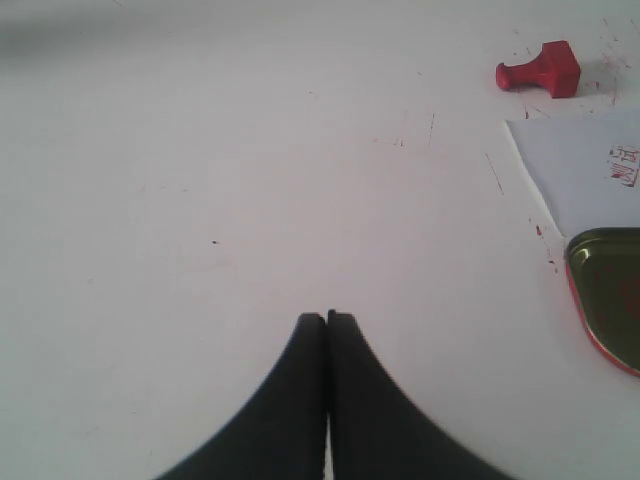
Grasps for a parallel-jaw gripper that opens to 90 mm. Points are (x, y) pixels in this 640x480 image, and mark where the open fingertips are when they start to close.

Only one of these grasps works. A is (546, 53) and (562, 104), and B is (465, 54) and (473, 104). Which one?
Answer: A

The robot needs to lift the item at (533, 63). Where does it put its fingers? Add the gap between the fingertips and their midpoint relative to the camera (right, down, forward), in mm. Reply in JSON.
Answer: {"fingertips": [[531, 54], [562, 103]], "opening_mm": 67, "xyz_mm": [169, -104, 369]}

